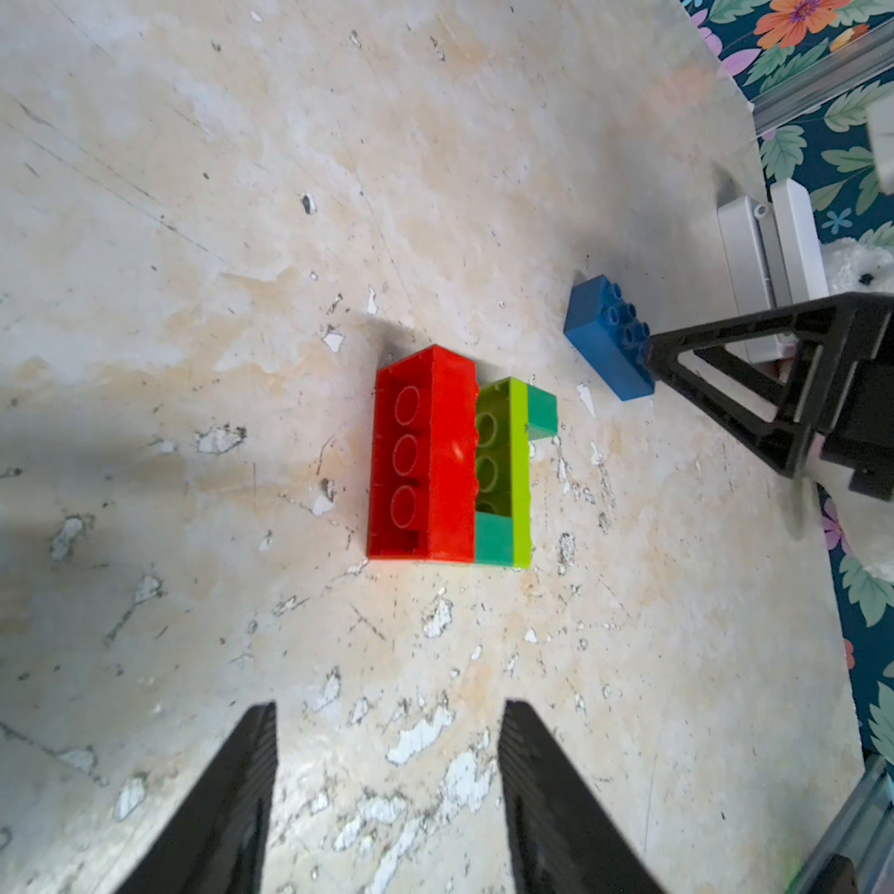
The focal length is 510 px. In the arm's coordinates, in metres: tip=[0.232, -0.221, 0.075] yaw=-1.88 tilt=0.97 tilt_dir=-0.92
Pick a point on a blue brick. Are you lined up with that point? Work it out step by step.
Blue brick: pixel (604, 328)
Where the gripper would land if lowered straight down: (247, 681)
Offset right in the picture ≈ 0.170 m
Offset up in the picture ≈ 0.144 m
Picture right, in the arm's axes = (cos(yaw), sin(yaw)) = (cos(-1.88), sin(-1.88)) = (-0.304, -0.953)
Picture up, in the arm's axes = (-sin(yaw), cos(yaw)) = (0.953, -0.304)
Move = offset right × picture right + offset up × picture up = 0.170 × (-0.304, -0.953) + 0.144 × (0.953, -0.304) = (0.086, -0.206) m
Goal = tip + move = (0.232, -0.221) + (0.086, -0.206) = (0.318, -0.427) m
Distance to move = √(0.086² + (-0.206)²) = 0.223 m
Lined up (within 0.02 m)? 0.223 ≥ 0.02, so no
